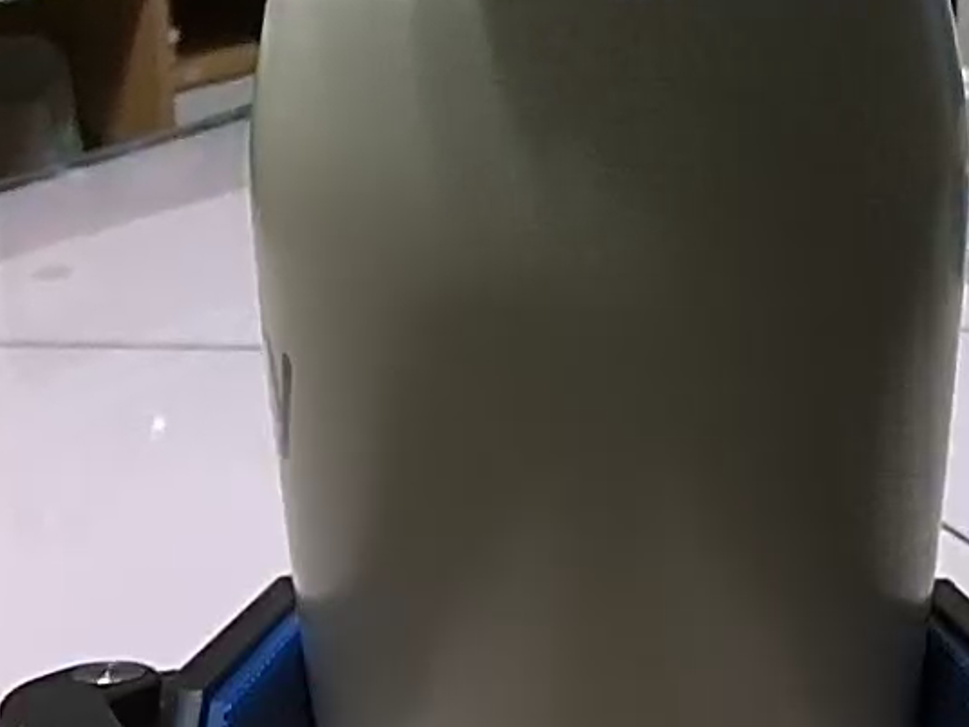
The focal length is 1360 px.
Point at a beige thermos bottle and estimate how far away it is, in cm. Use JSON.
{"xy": [611, 181], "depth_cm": 9.2}
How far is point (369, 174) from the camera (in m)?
0.10
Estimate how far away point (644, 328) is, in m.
0.10
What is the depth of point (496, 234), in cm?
9.3
